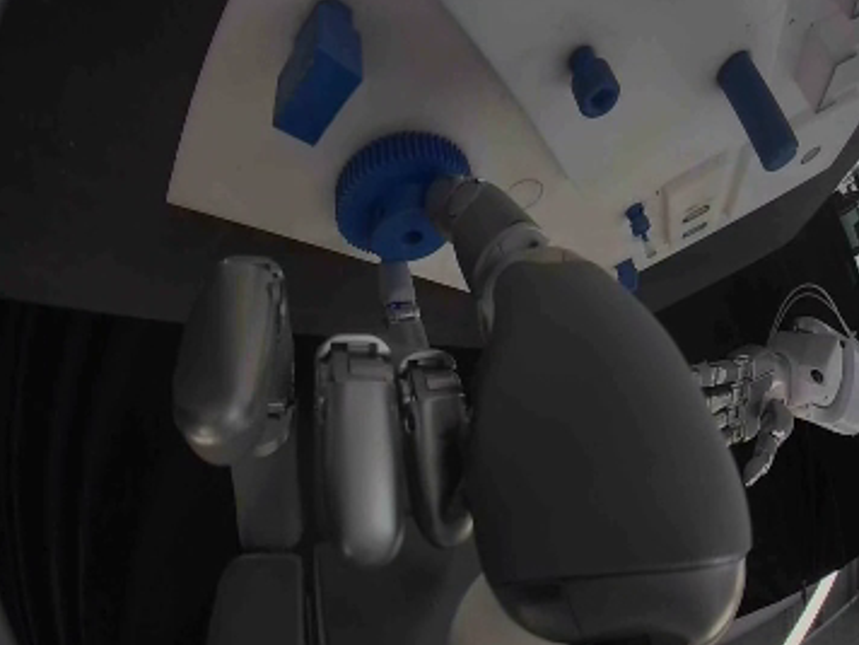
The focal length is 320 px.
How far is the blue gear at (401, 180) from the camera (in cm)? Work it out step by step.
Real size ≈ 4.7 cm
Edge pixels: (375, 254), (419, 134)
Size in pixels = √((419 - 375)² + (254 - 134)²) = 128 px
Depth = focal length × real size / size in pixels = 320 × 4.7 / 128 = 11.8 cm
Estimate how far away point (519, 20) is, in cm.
7.3
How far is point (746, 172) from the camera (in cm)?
18.6
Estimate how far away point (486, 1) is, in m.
0.067
